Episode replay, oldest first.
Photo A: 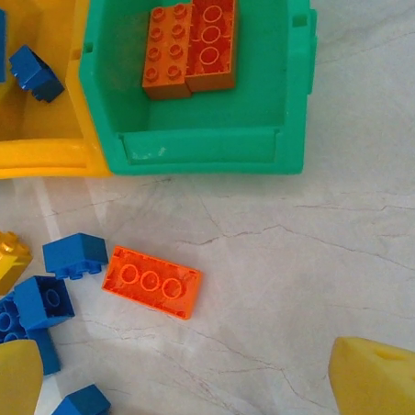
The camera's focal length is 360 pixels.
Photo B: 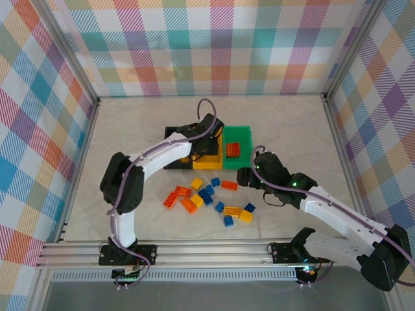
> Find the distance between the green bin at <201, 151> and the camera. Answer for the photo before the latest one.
0.212 metres
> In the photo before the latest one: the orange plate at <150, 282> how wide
0.031 metres
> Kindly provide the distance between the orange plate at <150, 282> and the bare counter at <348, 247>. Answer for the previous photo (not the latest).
0.124 metres
